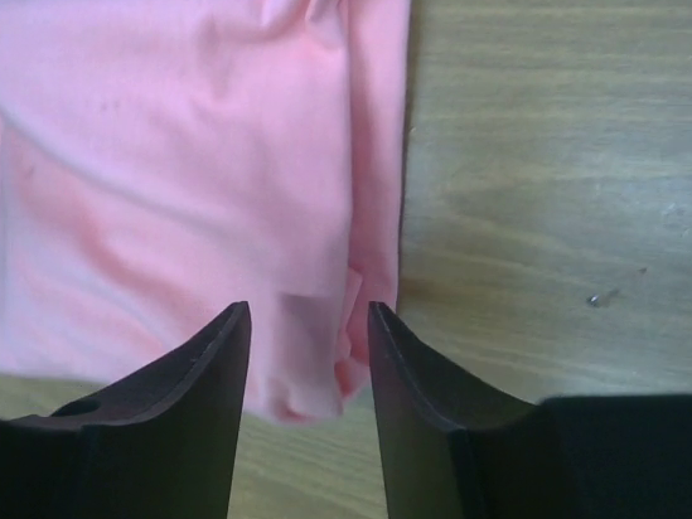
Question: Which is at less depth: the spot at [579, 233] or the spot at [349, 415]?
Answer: spot at [579, 233]

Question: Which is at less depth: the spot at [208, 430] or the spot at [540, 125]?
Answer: spot at [208, 430]

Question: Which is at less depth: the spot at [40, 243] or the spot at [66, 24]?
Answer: spot at [66, 24]

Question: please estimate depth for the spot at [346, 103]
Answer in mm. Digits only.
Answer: 168

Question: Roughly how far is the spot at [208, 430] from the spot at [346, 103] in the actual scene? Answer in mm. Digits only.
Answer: 118

